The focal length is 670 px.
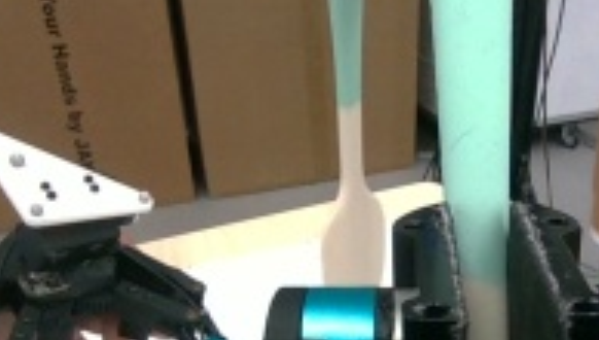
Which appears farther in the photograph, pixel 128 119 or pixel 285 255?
pixel 128 119

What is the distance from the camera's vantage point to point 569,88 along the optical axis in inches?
108.90

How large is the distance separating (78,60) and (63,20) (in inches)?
4.40

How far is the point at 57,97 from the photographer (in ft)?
6.666

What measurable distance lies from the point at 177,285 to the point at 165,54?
177.1 cm

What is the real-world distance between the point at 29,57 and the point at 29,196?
174.0 cm

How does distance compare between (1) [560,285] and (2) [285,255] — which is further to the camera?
(2) [285,255]

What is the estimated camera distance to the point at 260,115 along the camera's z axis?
7.325 feet

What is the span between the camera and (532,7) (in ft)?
4.989

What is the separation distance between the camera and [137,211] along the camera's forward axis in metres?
0.370

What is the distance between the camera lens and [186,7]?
6.717 feet

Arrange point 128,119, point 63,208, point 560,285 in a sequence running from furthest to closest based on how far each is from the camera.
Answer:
1. point 128,119
2. point 63,208
3. point 560,285

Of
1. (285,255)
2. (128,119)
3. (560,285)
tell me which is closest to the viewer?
(560,285)

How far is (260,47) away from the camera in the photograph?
2147 millimetres

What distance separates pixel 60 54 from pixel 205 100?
16.16 inches

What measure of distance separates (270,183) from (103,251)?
6.399 ft

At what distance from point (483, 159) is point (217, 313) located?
568 millimetres

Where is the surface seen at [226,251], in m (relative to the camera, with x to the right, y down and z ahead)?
(-0.077, 0.091, 0.756)

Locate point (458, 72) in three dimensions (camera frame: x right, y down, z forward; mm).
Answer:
(22, -14, 94)

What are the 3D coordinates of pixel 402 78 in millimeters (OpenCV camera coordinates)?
(359, -309, 2312)

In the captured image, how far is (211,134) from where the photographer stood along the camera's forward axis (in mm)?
2215

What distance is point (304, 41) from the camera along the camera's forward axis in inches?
85.51
